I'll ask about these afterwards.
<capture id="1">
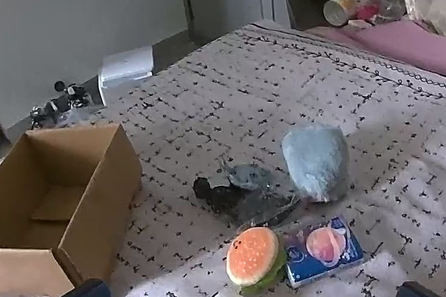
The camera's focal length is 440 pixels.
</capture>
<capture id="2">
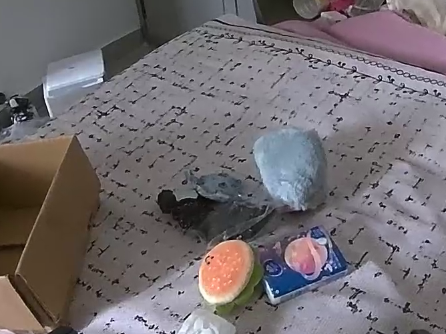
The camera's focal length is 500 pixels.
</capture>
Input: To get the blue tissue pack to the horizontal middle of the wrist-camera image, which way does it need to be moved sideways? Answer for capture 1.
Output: left
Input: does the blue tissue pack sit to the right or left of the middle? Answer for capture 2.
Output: right
